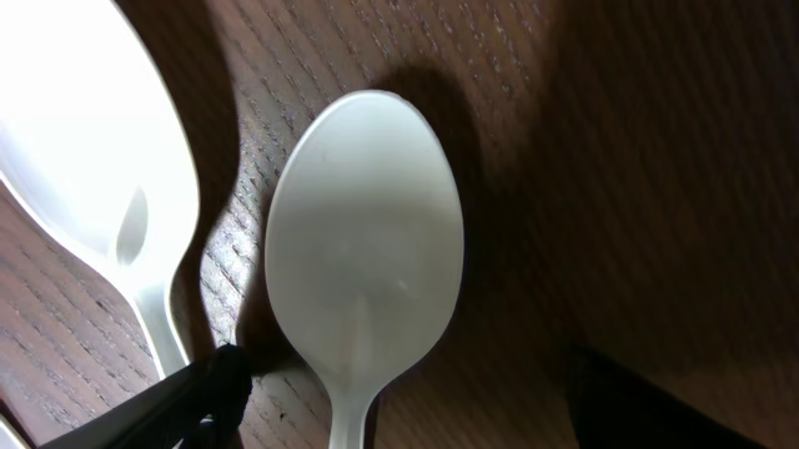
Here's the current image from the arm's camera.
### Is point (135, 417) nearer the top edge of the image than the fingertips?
no

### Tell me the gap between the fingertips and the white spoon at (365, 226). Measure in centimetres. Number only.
3.7

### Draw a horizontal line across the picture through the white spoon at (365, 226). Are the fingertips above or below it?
below

